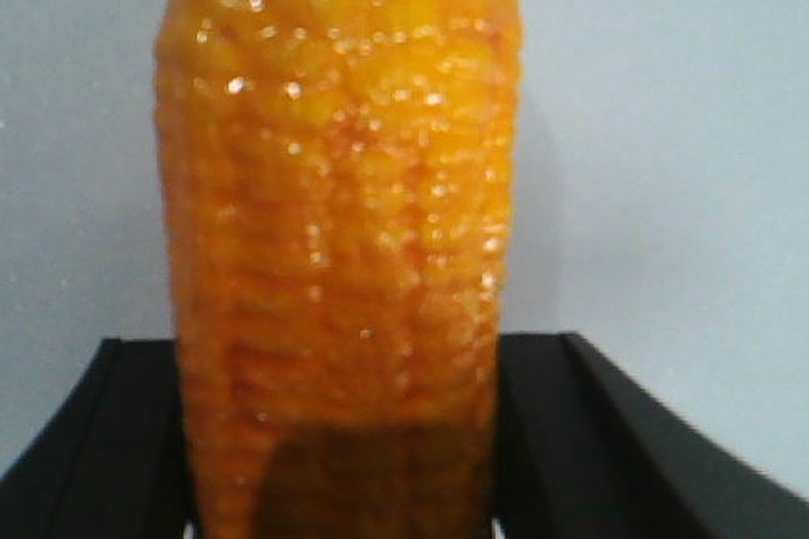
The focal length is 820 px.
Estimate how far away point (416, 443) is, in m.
0.089
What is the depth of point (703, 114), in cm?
13.6
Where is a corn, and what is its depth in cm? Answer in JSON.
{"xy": [339, 42], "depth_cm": 7.8}
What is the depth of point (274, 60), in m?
0.078
